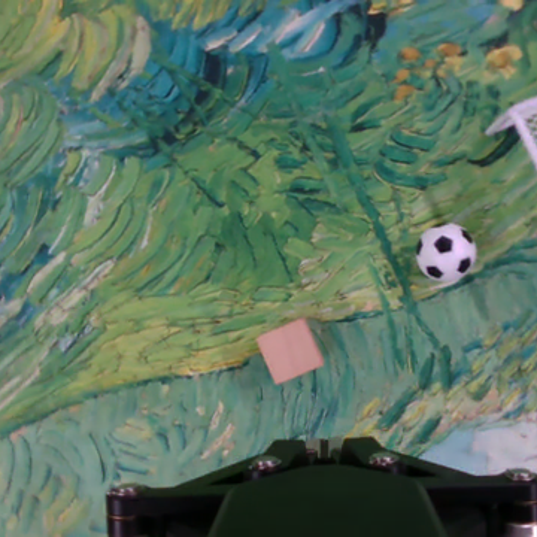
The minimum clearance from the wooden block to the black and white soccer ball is 0.07 m.
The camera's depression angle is 85°.
